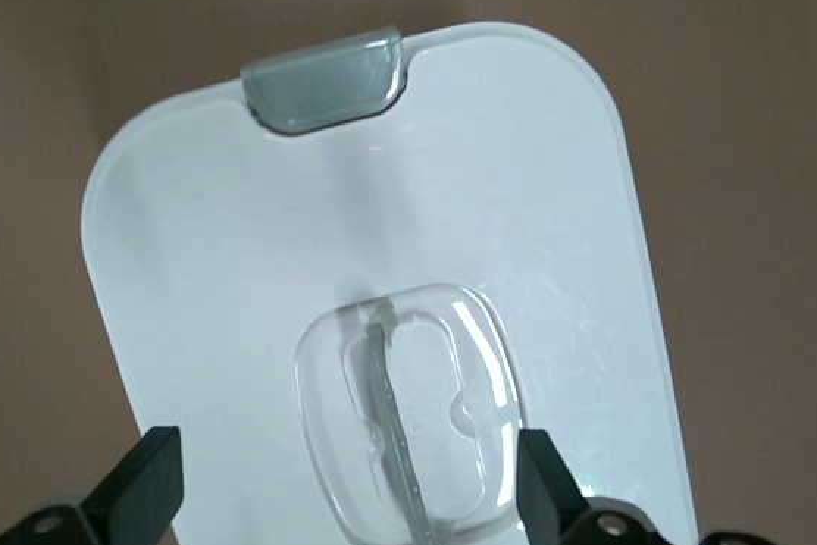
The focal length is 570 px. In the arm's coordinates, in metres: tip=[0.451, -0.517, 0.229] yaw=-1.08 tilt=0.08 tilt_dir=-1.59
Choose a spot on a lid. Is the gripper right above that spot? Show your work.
Lid: at (348, 303)
Where the gripper would land: (348, 360)
Error right in the image ≈ 0.001 m
Error up in the image ≈ 0.025 m
Image right, in the arm's axes = (cos(yaw), sin(yaw)) = (cos(-1.08), sin(-1.08)) = (0.471, -0.882)
Image up, in the arm's axes = (-sin(yaw), cos(yaw)) = (0.882, 0.471)
Move = error right × image right + error up × image up = 0.001 × (0.471, -0.882) + 0.025 × (0.882, 0.471) = (0.023, 0.011) m
Target = tip + move = (0.451, -0.517) + (0.023, 0.011) = (0.474, -0.506) m
Distance to move = √(0.023² + 0.011²) = 0.025 m
Lined up (within 0.02 m)? 0.025 ≥ 0.02, so no
